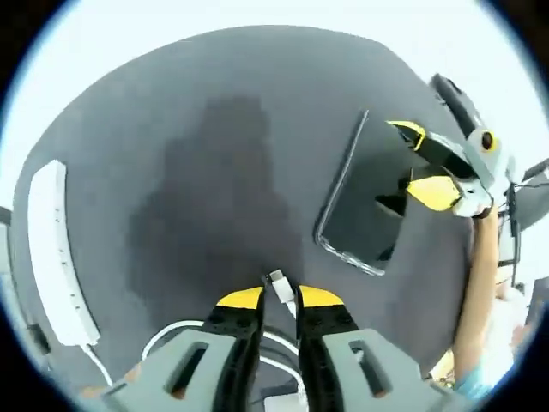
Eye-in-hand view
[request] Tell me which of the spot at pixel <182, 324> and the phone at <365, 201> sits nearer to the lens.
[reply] the spot at pixel <182, 324>
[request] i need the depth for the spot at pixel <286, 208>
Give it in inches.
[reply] 5.3 inches
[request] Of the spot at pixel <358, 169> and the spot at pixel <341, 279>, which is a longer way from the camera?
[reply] the spot at pixel <358, 169>
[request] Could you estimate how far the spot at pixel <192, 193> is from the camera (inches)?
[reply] 5.0 inches
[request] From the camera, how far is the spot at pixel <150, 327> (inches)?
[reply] 3.8 inches
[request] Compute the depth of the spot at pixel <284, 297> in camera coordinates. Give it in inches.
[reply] 4.5 inches
